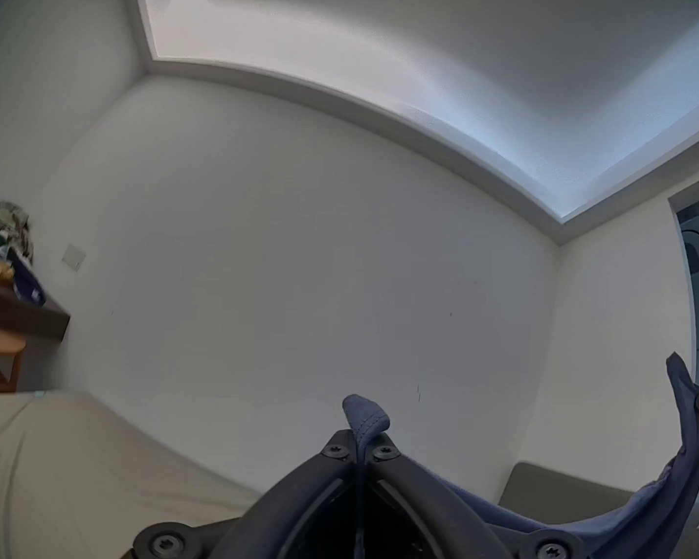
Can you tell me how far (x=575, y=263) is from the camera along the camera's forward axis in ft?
4.268

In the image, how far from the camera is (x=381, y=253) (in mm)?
1233

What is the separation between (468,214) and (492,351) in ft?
2.402

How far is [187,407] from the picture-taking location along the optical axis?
0.898 m

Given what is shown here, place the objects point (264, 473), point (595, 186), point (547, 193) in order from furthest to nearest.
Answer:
point (547, 193), point (595, 186), point (264, 473)

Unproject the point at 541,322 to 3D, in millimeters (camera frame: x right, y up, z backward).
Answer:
(1056, -213, -1281)

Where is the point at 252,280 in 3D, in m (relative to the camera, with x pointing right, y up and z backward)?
(-0.395, -0.001, -1.097)

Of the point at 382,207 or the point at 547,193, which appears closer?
the point at 382,207

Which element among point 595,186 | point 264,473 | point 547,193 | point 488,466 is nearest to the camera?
point 264,473

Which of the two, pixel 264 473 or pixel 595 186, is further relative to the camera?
pixel 595 186

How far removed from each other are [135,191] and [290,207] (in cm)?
84.7

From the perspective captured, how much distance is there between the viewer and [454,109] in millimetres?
1400

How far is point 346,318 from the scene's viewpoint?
1113 millimetres

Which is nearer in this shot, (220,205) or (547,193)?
(220,205)

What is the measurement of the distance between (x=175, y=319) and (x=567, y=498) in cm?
172.6

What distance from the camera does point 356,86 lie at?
4.730ft

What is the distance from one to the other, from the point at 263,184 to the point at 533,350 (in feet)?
5.218

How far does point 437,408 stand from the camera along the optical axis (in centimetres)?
105.5

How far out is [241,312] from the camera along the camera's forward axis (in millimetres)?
1050

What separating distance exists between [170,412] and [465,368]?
1.274 m

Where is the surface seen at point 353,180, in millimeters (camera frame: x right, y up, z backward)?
(18, 494, -1335)

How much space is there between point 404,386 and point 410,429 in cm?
18.9

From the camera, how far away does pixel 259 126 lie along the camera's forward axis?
4.468 feet
